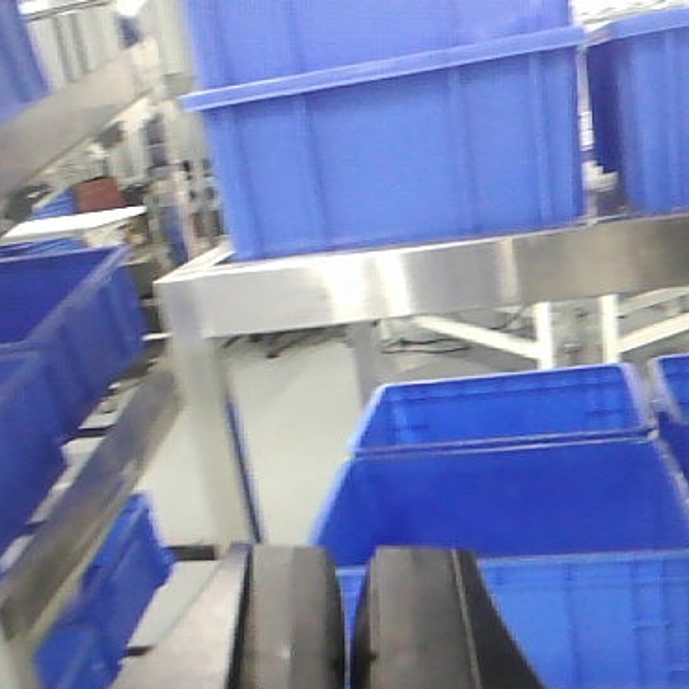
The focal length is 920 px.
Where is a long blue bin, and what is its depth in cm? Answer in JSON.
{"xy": [442, 144], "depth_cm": 78.8}
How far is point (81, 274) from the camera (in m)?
1.50
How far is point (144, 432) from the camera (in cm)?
130.3
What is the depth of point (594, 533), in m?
1.22
